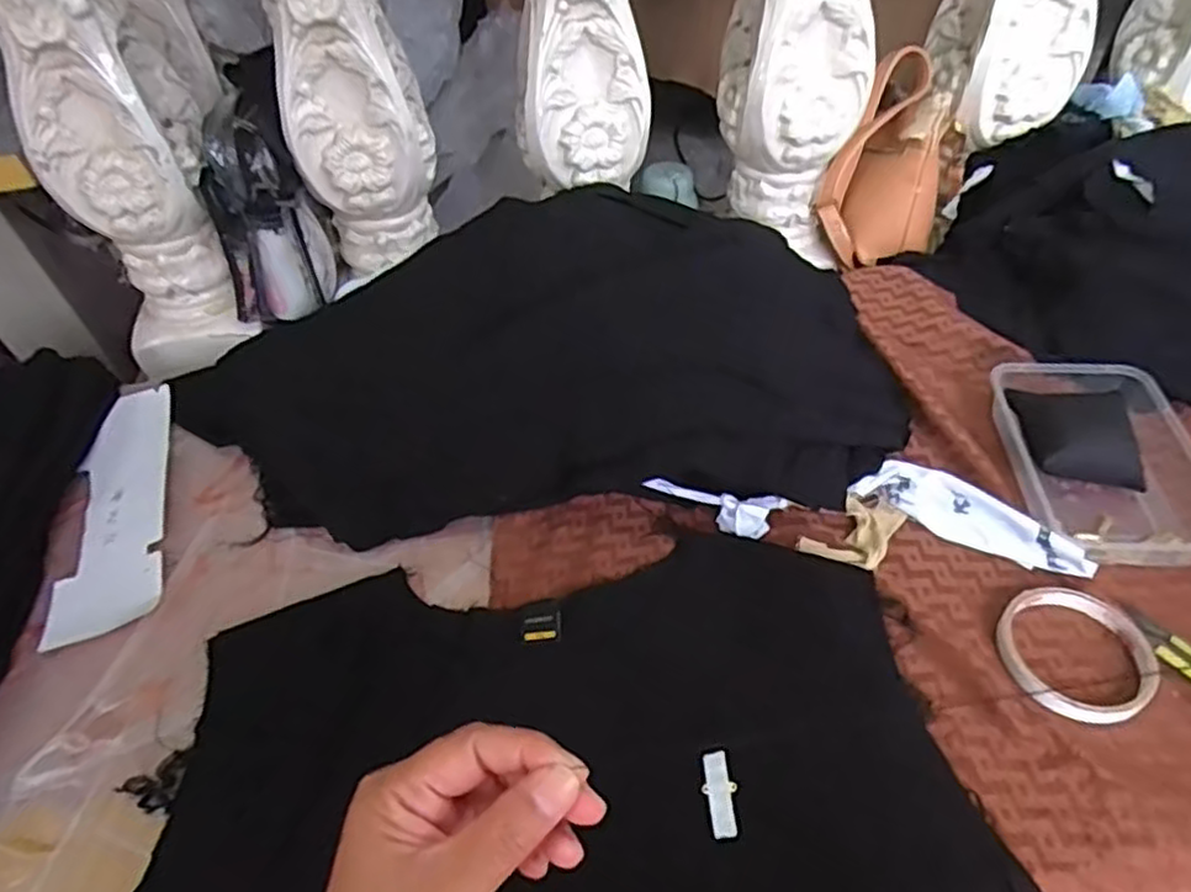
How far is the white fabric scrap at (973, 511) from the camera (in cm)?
52.5
